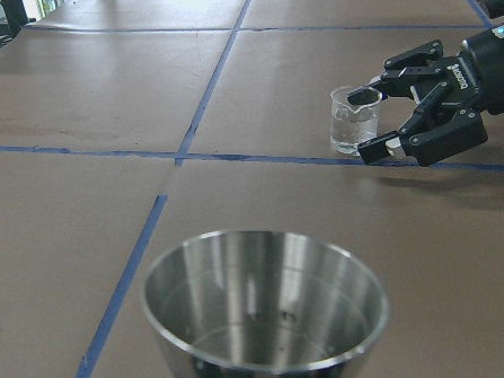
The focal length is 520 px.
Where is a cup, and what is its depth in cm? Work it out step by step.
Position in the image: (355, 123)
Endpoints: (332, 119), (376, 123)
Span in pixels = sqrt((376 - 332)^2 + (123 - 119)^2) = 44 px
Actual span ≈ 4.4 cm
Distance = focal length * actual span / span in pixels = 520 * 4.4 / 44 = 52.0 cm
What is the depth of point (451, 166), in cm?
51.0
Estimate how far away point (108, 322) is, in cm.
38.3
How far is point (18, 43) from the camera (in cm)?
92.5
